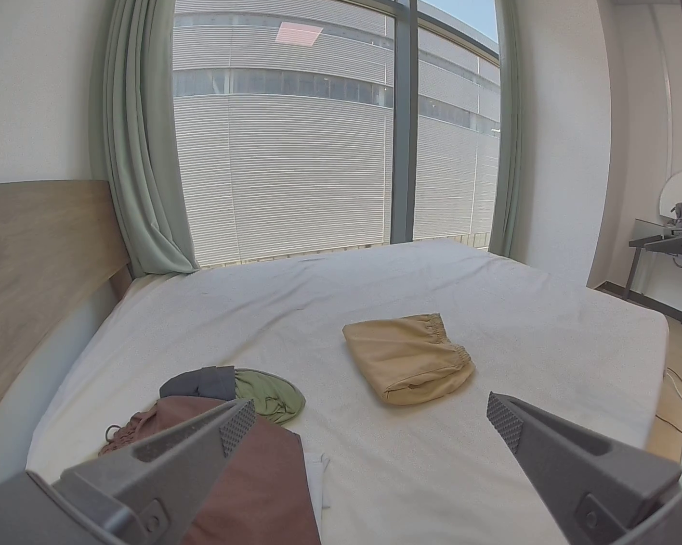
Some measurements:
[request] How far is the spot at pixel x=487, y=301 from where the picture was taken?
Options: 77.8 cm | 53.7 cm
[reply] 77.8 cm
[request] Which of the spot at pixel x=570, y=233 and the spot at pixel x=209, y=147 is the camera farther from?
Options: the spot at pixel x=209, y=147 | the spot at pixel x=570, y=233
[reply] the spot at pixel x=570, y=233
[request] Farther one, the spot at pixel x=210, y=223 or the spot at pixel x=530, y=297?
Options: the spot at pixel x=530, y=297 | the spot at pixel x=210, y=223
[reply] the spot at pixel x=210, y=223
[request] How far back from the lens is the spot at pixel x=268, y=121?
Options: 118.4 cm | 26.5 cm | 12.5 cm | 56.0 cm
[reply] 118.4 cm
[request] camera to the spot at pixel x=346, y=107 distance pls
Options: 40.5 cm | 73.4 cm | 240.7 cm | 132.9 cm
[reply] 132.9 cm
